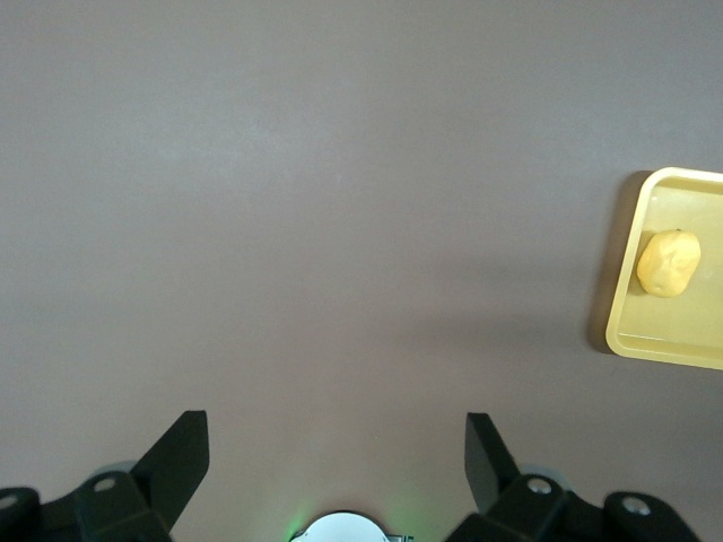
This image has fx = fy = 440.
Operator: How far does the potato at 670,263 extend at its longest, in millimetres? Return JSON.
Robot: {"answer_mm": 90}
